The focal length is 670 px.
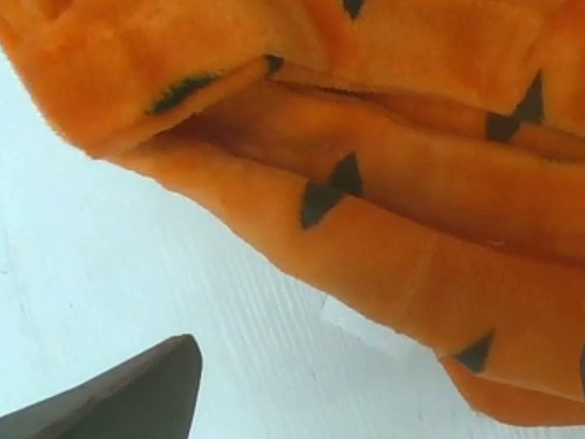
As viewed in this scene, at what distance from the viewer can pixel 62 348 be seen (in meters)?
0.410

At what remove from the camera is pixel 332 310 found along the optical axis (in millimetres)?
348

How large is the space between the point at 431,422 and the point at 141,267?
18.3 cm

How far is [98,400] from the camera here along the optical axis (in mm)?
106

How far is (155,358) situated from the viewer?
5.10 inches

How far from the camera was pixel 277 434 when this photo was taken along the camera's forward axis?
359 mm

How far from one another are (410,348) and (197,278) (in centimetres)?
12.5

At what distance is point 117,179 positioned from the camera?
0.397 metres

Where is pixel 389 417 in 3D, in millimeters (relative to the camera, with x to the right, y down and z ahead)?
(50, 103, 335)

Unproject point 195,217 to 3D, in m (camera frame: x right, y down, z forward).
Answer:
(-0.052, 0.000, 0.379)

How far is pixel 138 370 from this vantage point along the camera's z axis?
0.122 metres

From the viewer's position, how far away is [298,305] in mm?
355

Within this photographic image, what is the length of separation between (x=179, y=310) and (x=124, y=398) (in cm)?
27.2

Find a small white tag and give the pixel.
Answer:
(363,327)

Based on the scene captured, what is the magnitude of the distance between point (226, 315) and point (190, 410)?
8.88 inches
